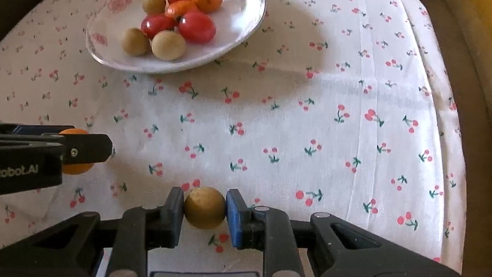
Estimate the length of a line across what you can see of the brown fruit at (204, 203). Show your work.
Physical size ≈ 2.1 cm
Endpoints: (204, 186), (204, 229)
Apparent size = 229 - 186 = 43 px
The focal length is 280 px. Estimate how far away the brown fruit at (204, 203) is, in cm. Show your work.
Depth = focal length * physical size / apparent size = 280 * 2.1 / 43 = 13.7 cm
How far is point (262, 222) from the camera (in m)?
0.099
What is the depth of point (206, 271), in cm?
16.3
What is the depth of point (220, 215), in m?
0.133
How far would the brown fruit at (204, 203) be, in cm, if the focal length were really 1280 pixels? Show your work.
Depth = focal length * physical size / apparent size = 1280 * 2.1 / 43 = 62.5 cm
